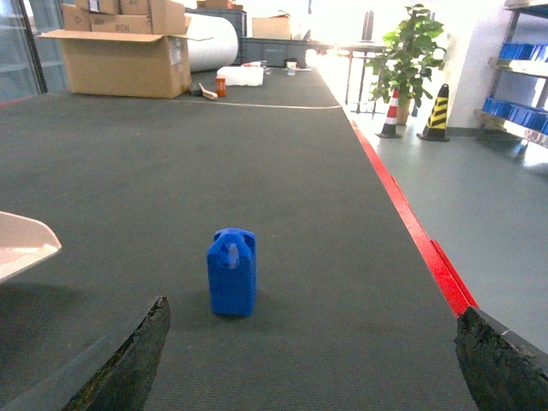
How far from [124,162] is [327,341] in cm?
66.1

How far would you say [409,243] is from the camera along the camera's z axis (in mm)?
529

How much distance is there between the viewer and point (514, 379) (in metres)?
0.07

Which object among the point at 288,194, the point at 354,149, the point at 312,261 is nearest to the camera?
the point at 312,261

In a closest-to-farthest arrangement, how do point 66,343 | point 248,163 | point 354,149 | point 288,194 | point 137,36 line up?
point 66,343 < point 288,194 < point 248,163 < point 354,149 < point 137,36

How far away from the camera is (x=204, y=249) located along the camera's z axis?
19.24 inches

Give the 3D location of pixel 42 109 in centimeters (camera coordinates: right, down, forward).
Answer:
(-87.1, -37.6, 122.7)

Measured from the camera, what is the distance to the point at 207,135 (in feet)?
3.31

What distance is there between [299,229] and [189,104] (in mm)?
1018

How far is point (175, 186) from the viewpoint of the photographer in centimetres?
68.7

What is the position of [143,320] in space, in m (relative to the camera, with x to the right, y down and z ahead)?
(-0.034, 0.027, 0.084)

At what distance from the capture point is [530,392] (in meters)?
0.07

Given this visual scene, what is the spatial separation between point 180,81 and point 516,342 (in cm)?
167.5

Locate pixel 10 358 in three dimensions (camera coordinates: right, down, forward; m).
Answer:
(-0.257, 0.140, 0.320)

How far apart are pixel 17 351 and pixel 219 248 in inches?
8.65

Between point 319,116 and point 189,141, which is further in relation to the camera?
point 319,116

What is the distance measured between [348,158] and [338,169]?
3.49 inches

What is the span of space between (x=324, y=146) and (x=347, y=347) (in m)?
0.70

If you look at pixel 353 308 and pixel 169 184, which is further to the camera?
pixel 169 184

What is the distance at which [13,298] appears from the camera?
1.280ft

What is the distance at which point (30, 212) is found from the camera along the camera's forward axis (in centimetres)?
56.6

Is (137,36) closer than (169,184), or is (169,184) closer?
(169,184)

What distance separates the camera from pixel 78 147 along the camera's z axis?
87.6 centimetres
